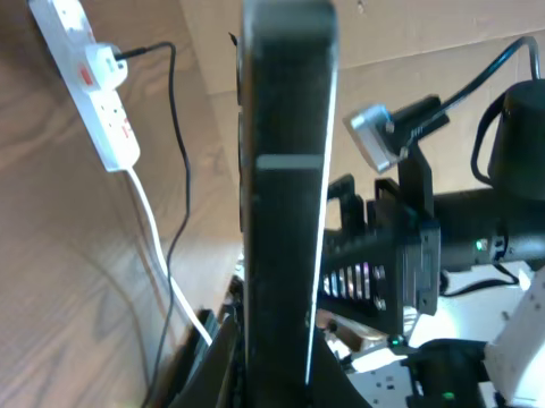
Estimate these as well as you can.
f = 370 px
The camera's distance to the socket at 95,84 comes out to 0.41 m.
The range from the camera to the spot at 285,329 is 0.07 m.
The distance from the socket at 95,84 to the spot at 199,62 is 0.46 m.
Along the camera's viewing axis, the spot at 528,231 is 0.24 m out.
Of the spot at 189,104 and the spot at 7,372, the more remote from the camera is the spot at 189,104.
